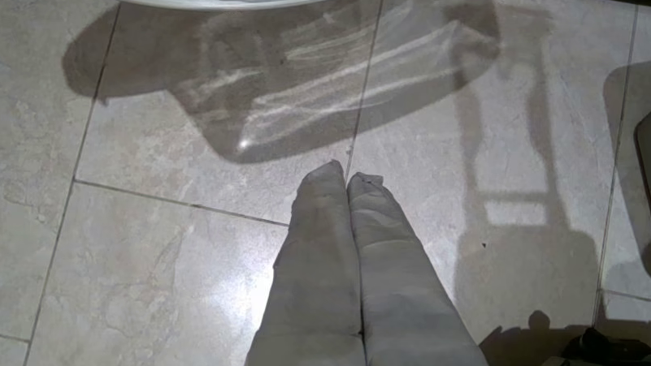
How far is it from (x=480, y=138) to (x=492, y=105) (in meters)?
0.048

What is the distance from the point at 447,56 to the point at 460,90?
1.94 inches

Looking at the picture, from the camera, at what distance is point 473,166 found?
69.6 centimetres

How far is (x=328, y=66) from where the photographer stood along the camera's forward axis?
70.6 cm

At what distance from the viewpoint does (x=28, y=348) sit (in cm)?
62.0

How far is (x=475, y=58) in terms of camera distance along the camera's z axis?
721mm

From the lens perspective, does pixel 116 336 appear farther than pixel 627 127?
No

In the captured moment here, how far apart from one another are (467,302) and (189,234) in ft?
1.181

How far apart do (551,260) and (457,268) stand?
0.395 ft

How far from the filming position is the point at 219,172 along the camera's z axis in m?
0.672

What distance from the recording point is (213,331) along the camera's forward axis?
0.638m

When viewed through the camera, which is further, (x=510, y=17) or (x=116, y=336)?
(x=510, y=17)

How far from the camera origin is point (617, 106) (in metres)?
0.721

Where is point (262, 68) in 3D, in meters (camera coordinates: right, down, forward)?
(-0.085, -0.149, 0.700)

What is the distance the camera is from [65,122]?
2.193 ft

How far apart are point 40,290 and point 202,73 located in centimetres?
34.5

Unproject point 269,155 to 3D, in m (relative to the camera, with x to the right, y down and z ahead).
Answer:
(-0.074, -0.035, 0.680)

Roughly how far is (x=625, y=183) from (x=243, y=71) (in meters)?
0.517

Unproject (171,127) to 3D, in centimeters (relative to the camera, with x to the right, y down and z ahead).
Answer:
(-20.1, -7.2, 67.8)

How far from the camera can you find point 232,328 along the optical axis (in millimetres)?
640
